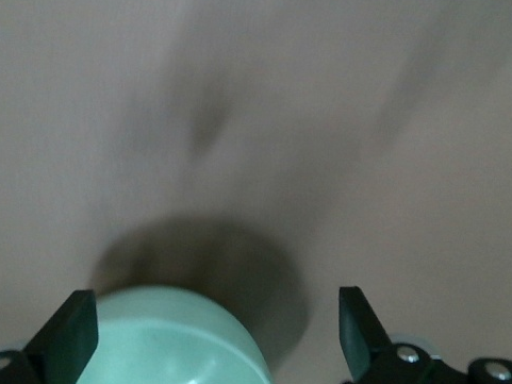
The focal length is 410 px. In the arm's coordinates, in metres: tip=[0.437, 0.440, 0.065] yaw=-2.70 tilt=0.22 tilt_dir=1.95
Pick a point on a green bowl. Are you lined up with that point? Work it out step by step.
Green bowl: pixel (163, 351)
Where the gripper would land: (228, 209)
Error right in the picture ≈ -0.042 m
Error up in the picture ≈ -0.091 m
Picture right, in the arm's axes = (cos(yaw), sin(yaw)) = (cos(-2.70), sin(-2.70)) = (-0.904, -0.427)
Picture up, in the arm's axes = (-sin(yaw), cos(yaw)) = (0.427, -0.904)
Move = error right × picture right + error up × picture up = -0.042 × (-0.904, -0.427) + (-0.091) × (0.427, -0.904) = (-0.001, 0.100) m
Target = tip + move = (0.437, 0.440) + (-0.001, 0.100) = (0.436, 0.540) m
Distance to move = √((-0.001)² + 0.100²) = 0.100 m
Lined up (within 0.02 m)? 0.100 ≥ 0.02, so no
